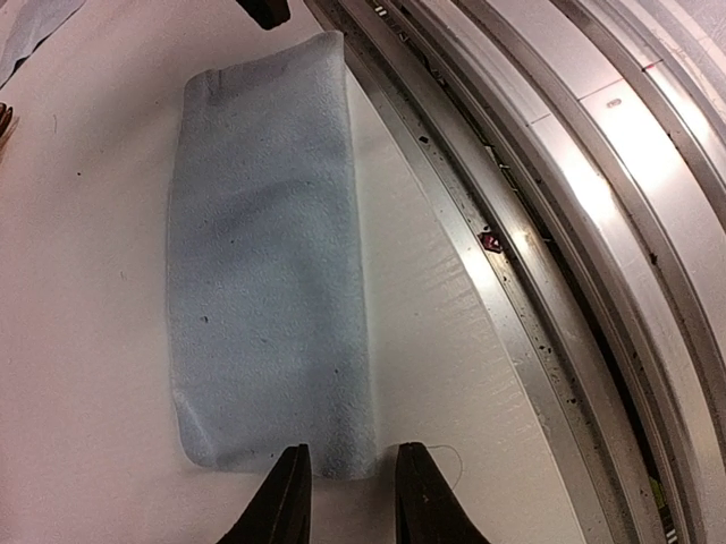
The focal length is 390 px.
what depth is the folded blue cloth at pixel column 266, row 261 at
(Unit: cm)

11.5 centimetres

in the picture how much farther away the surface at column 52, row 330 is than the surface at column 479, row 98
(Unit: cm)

2.7 centimetres

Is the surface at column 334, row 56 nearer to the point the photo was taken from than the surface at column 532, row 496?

No

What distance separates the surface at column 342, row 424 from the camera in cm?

10.2 centimetres

